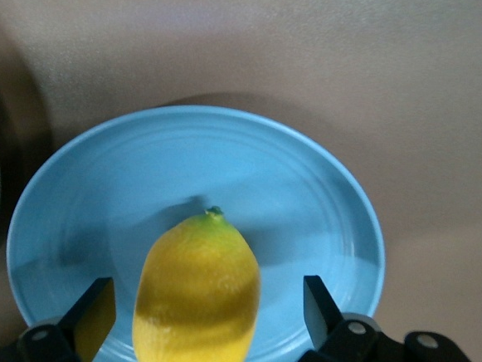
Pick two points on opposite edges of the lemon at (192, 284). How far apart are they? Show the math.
True span ≈ 5.7 cm
Endpoints: (139, 284), (260, 284)
Span in pixels = 260 − 139 = 121 px
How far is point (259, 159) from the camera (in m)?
0.159
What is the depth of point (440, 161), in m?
0.173
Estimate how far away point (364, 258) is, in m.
0.169
